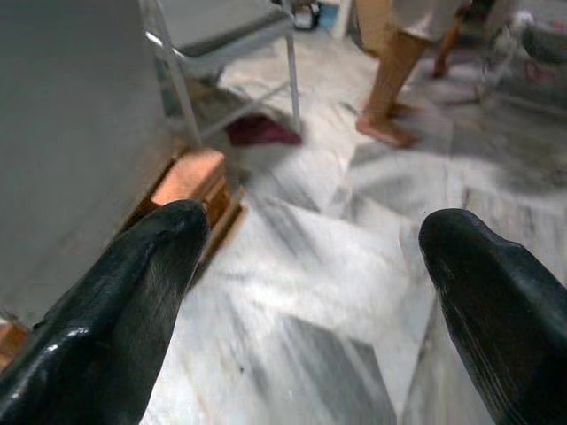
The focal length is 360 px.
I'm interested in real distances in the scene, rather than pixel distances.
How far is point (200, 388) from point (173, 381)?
0.186ft

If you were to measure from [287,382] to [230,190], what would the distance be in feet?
1.687

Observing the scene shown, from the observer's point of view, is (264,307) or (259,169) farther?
(259,169)

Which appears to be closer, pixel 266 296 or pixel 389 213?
pixel 266 296

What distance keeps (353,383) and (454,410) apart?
0.678ft

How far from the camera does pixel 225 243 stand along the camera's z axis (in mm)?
918

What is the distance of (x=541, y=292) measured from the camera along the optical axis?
0.205ft

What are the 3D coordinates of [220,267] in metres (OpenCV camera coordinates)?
(-0.154, 0.146, 0.872)

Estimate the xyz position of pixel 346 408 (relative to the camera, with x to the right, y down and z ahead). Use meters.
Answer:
(0.125, 0.397, 0.706)

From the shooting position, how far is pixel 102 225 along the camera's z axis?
2.039 ft

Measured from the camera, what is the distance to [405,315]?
831 mm

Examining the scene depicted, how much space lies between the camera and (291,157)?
113.8cm

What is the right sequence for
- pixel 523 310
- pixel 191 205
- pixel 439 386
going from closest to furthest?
pixel 523 310 < pixel 191 205 < pixel 439 386

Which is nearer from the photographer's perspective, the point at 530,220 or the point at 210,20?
the point at 210,20

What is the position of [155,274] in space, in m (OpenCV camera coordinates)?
(-0.025, 0.013, 0.071)

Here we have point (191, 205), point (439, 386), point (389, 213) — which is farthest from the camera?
point (389, 213)

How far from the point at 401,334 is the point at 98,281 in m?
0.845

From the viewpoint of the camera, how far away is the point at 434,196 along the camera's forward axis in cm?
107.5

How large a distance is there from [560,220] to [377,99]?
2.132 feet

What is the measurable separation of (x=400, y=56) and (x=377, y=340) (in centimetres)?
76.4

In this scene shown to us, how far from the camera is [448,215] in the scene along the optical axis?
93 millimetres

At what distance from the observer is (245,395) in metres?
0.703

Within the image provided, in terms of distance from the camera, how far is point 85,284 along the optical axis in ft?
0.201
